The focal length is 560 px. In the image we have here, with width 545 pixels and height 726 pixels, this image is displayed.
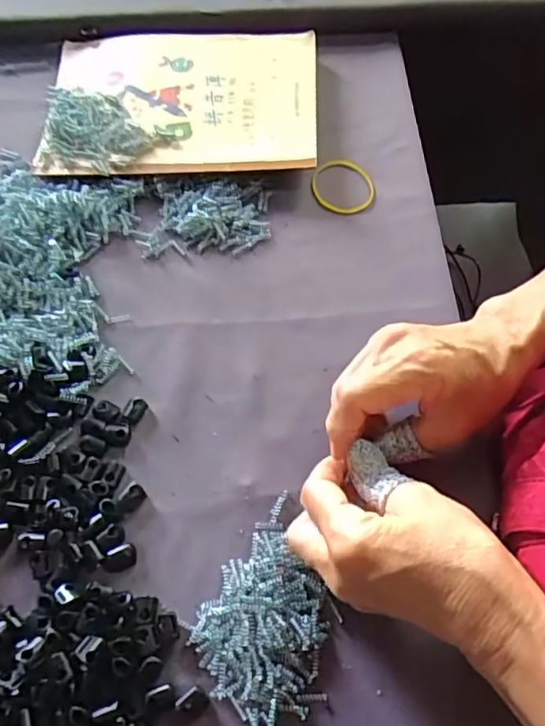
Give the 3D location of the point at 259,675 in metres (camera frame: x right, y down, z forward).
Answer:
(-0.007, 0.161, 0.288)

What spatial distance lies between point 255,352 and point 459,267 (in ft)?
2.520

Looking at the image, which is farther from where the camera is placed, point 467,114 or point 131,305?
point 467,114

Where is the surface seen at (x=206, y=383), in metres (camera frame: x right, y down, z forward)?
(-0.042, 0.013, 0.361)

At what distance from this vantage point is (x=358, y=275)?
393 mm

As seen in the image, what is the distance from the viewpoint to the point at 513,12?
49.4 centimetres

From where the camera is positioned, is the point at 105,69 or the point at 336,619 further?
the point at 105,69

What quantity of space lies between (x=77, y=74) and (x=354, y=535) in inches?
16.78

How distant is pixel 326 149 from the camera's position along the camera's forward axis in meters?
0.432

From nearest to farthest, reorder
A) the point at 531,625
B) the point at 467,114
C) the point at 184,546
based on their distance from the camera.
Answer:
the point at 531,625, the point at 184,546, the point at 467,114

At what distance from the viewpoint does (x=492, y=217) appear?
0.965 metres

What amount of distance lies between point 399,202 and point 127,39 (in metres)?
0.267

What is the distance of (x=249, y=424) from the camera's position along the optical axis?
13.79 inches

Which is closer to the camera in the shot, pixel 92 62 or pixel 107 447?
pixel 107 447

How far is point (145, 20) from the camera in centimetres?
47.9

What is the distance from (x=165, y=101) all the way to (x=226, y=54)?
0.070 meters

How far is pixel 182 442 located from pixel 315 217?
7.46 inches

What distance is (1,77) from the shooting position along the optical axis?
48.4cm

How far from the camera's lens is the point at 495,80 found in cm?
54.7

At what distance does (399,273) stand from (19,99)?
1.128ft

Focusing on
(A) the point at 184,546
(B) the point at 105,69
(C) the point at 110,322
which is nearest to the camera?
(A) the point at 184,546

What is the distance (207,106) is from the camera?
0.446 metres

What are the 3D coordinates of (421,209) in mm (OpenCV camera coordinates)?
(109, -112, 410)
